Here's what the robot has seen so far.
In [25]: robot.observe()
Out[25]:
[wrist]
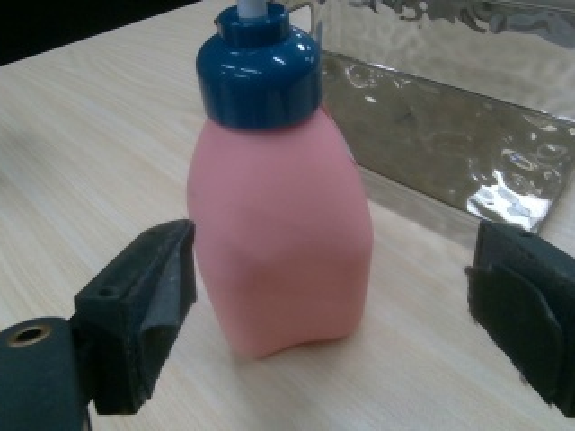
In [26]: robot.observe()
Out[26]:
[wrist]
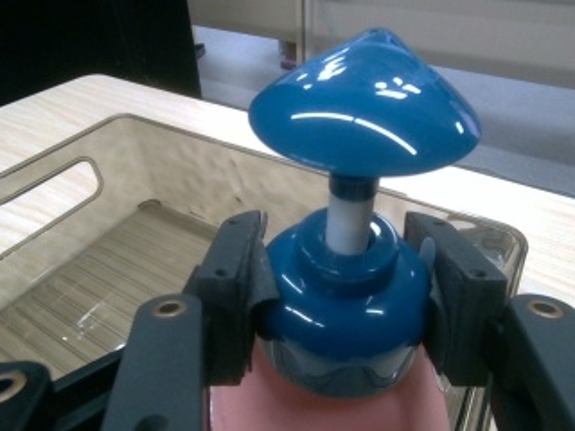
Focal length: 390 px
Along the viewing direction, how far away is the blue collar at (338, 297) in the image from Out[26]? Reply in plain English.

The distance between the lens and the blue collar at (338, 297) in the image from Out[26] is 7.4 cm.

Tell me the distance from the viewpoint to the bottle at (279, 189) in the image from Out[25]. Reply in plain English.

The estimated depth of the bottle at (279, 189) in the image from Out[25] from the camera is 12.2 cm.

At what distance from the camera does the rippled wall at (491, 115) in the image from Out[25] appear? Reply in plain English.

The estimated depth of the rippled wall at (491, 115) in the image from Out[25] from the camera is 19.0 cm.

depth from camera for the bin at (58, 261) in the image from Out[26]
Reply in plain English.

Measured from the camera, the bin at (58, 261) in the image from Out[26] is 26.3 cm away.

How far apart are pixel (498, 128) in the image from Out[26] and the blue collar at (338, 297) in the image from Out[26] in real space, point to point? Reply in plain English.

Taking depth into account, pixel (498, 128) in the image from Out[26] and the blue collar at (338, 297) in the image from Out[26] are 192.1 cm apart.

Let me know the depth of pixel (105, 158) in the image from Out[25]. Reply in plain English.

The photo places pixel (105, 158) in the image from Out[25] at a depth of 31.3 cm.

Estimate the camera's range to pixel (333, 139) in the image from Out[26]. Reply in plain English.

Along the camera's viewing axis, pixel (333, 139) in the image from Out[26] is 6.0 cm out.

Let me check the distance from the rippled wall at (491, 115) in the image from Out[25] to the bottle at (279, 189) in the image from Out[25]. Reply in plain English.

In the real scene, the rippled wall at (491, 115) in the image from Out[25] and the bottle at (279, 189) in the image from Out[25] are separated by 13.0 cm, point to point.

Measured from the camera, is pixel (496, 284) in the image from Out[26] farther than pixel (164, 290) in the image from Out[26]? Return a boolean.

False

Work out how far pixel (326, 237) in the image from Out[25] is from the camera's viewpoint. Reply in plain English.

Pixel (326, 237) in the image from Out[25] lies at roughly 13.4 cm from the camera.

